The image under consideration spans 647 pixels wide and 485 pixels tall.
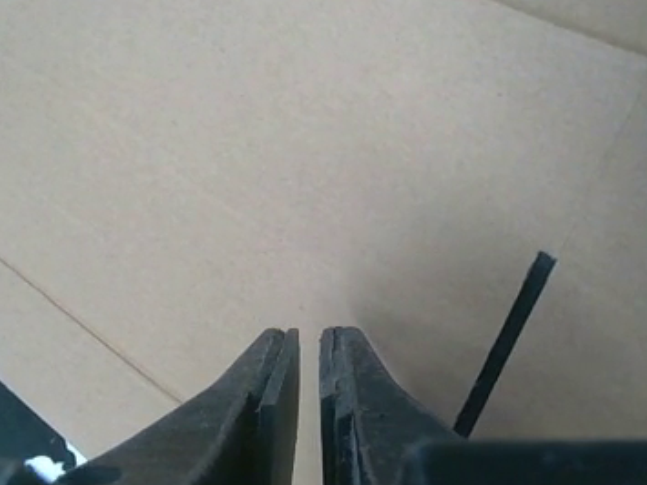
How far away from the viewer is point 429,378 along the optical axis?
0.163m

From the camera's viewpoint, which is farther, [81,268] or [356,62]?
[81,268]

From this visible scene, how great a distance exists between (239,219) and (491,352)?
73mm

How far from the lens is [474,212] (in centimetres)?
15.1

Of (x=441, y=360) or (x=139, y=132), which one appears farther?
(x=139, y=132)

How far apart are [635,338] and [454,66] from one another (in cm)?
6.6

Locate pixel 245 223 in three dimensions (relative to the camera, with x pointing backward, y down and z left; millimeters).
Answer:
(-186, -5, 20)

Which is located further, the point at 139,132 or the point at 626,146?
the point at 139,132

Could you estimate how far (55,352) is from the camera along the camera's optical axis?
0.236m

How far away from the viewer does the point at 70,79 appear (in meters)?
0.216

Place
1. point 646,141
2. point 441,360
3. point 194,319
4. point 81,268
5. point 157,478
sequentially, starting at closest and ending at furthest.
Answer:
point 157,478, point 646,141, point 441,360, point 194,319, point 81,268

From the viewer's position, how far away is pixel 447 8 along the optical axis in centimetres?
14.9

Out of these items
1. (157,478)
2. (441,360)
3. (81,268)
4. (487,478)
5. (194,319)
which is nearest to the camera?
(487,478)

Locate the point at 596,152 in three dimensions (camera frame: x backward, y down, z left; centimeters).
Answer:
(-13.6, -1.7, -5.2)

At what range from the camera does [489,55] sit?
14.6cm

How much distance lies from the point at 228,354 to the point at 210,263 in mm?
25

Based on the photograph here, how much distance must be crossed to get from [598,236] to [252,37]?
0.312 feet

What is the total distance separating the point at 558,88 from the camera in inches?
5.46

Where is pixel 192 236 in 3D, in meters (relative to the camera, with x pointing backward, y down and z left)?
(-0.197, -0.002, 0.036)

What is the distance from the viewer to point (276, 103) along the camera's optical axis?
17.6 cm

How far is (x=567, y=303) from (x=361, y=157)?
0.183 ft

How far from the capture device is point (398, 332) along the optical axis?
0.166 metres

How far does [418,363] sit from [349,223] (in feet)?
0.119
